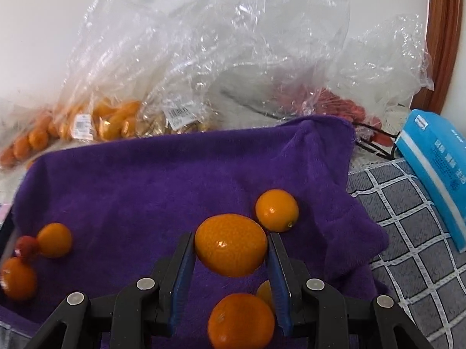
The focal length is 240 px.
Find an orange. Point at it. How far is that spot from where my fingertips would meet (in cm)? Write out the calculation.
Where the fingertips would meet: pixel (232, 244), depth: about 12.9 cm
Orange: pixel (229, 242), depth: about 10.1 cm
Forward = object depth - fingertip depth = 10.1 - 12.9 = -2.8 cm
Right of the fingertips: about -0.2 cm
Down from the fingertips: about -0.9 cm
Straight-line distance = sqrt(forward^2 + right^2 + down^2) = sqrt((-2.8)^2 + (-0.2)^2 + (-0.9)^2) = 2.9 cm
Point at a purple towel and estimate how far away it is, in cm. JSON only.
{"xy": [126, 199], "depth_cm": 21.9}
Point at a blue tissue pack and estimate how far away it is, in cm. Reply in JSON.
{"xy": [423, 135], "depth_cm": 18.8}
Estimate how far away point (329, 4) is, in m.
0.143
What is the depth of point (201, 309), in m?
0.143
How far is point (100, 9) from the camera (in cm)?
20.6
